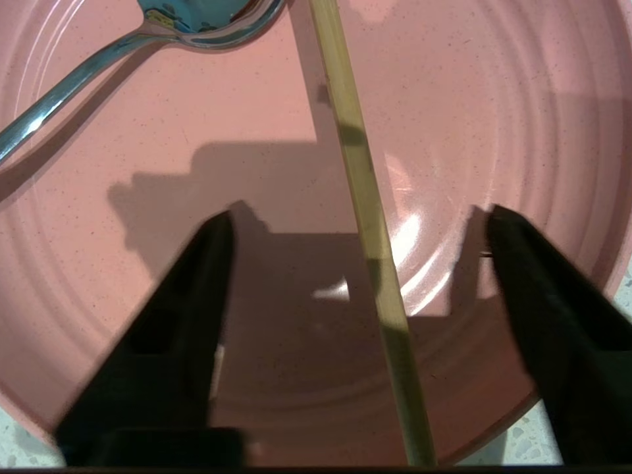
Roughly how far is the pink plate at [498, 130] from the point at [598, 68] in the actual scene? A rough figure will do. Best guess: 3 cm.
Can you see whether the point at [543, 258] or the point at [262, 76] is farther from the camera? It would be the point at [262, 76].
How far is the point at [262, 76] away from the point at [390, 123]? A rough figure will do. approx 4 cm
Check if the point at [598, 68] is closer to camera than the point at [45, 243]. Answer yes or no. Yes.
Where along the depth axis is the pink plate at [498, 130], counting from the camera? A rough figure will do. Depth: 13 cm.
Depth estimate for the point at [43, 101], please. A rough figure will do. It's 12 cm away.
